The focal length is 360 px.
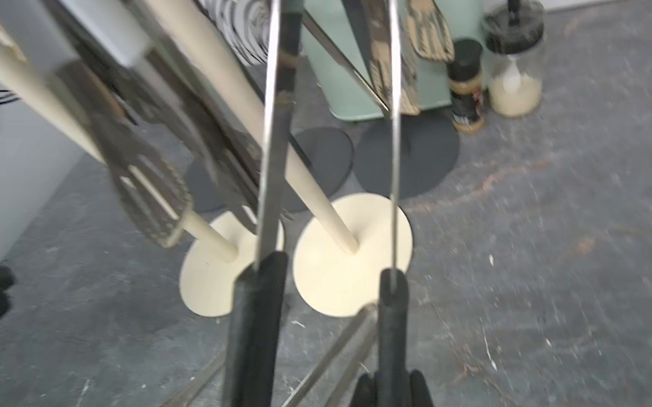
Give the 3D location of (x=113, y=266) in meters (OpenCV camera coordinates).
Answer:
(-0.283, 0.079, 0.561)

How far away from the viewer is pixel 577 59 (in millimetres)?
414

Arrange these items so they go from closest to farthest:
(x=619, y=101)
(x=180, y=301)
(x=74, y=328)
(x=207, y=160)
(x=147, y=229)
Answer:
(x=207, y=160) < (x=147, y=229) < (x=619, y=101) < (x=180, y=301) < (x=74, y=328)

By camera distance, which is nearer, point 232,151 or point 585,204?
point 232,151

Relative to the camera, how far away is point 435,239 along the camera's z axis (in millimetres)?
371

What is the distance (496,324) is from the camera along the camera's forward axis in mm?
302

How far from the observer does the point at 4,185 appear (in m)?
0.758

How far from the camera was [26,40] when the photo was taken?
17.0 centimetres

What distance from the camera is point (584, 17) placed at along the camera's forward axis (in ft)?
1.462

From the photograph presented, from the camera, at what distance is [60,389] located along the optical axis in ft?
1.570

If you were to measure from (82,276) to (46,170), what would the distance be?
1.138 feet

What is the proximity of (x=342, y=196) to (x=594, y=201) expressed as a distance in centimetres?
28.2

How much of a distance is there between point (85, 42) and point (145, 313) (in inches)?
14.81

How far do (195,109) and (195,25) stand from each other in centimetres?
4.9

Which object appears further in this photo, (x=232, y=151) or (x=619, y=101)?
(x=619, y=101)

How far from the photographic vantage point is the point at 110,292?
0.536m

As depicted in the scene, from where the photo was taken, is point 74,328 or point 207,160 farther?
point 74,328

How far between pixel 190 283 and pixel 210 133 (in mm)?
324

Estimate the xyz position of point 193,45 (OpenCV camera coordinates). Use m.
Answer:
(-0.071, -0.082, 0.213)

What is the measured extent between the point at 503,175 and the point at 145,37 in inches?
13.62

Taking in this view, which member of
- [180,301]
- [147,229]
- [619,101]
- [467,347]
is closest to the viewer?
[147,229]

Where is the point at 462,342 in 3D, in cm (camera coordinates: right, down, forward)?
(12.2, 11.5, 30.8)

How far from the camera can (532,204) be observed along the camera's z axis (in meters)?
0.343
